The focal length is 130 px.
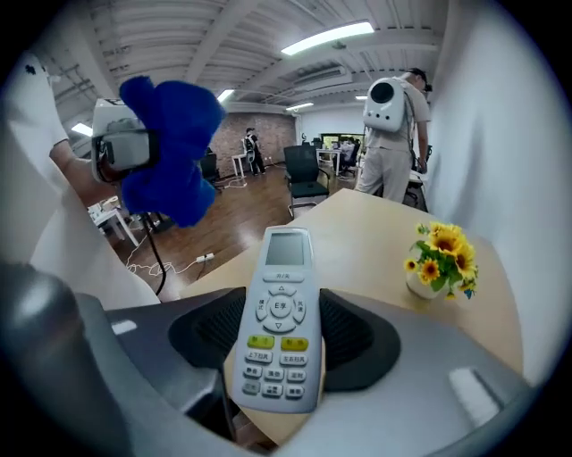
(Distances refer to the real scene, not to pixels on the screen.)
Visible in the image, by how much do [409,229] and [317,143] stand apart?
547.9 centimetres

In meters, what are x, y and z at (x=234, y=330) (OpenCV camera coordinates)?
(-0.035, 0.072, 0.075)

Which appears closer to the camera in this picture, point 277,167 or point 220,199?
point 220,199

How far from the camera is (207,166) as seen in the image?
2.902 meters

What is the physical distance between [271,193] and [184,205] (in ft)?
9.028

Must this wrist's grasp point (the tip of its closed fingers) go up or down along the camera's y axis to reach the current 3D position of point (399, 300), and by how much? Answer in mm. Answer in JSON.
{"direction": "down", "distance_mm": 125}

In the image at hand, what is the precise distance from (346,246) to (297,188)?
4.532 ft

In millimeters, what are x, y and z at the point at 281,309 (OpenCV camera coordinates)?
(-3, 57, 83)

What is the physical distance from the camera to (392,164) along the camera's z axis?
0.855m

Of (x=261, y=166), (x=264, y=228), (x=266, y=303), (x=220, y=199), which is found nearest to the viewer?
(x=266, y=303)

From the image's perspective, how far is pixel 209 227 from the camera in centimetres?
183.6

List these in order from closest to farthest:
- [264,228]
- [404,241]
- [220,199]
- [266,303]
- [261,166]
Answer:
[266,303]
[404,241]
[264,228]
[220,199]
[261,166]

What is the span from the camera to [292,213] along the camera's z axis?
6.190 ft

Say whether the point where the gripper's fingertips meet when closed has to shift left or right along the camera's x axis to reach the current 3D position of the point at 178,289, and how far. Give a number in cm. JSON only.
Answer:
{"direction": "left", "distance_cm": 99.4}

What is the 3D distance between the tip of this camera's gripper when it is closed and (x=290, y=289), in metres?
0.018

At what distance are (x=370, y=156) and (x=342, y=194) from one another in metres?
0.581

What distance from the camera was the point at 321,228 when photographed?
0.496 metres

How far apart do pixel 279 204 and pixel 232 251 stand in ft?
3.840

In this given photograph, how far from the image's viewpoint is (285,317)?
0.079 metres

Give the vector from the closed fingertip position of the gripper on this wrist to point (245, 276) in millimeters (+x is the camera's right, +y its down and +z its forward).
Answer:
(-102, 85, 234)

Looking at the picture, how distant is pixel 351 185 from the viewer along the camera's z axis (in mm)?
2997

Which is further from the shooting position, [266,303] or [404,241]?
[404,241]

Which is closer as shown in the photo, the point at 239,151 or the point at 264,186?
the point at 264,186

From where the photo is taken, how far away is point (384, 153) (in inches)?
33.93

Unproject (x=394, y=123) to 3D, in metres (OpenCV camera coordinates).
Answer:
(0.729, -0.683, 0.628)

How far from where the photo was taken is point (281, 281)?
9.8 centimetres

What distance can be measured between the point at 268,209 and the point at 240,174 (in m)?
3.181
